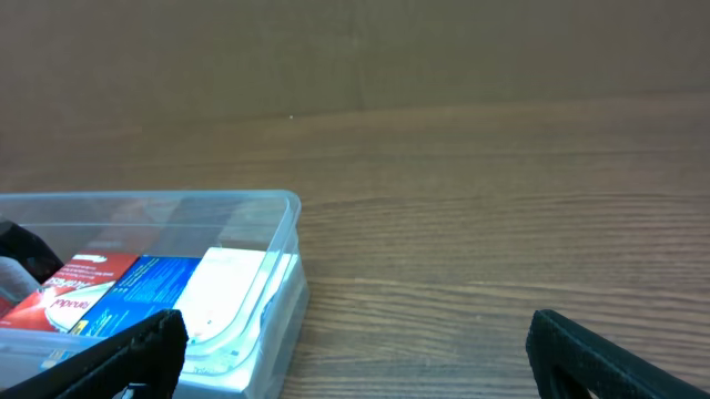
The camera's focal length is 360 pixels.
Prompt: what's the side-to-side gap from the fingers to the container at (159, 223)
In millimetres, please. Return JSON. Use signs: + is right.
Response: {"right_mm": -168}

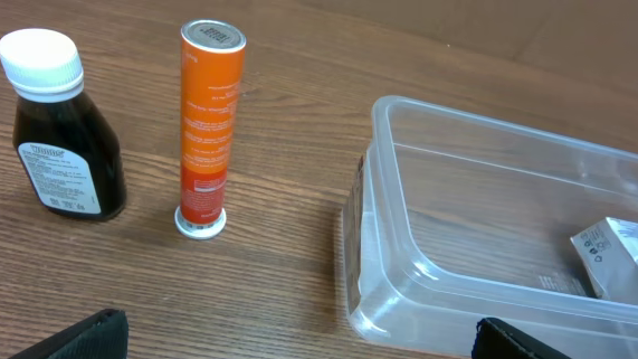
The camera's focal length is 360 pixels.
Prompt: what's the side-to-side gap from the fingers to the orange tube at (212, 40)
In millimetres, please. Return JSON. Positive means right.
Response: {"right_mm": -36}

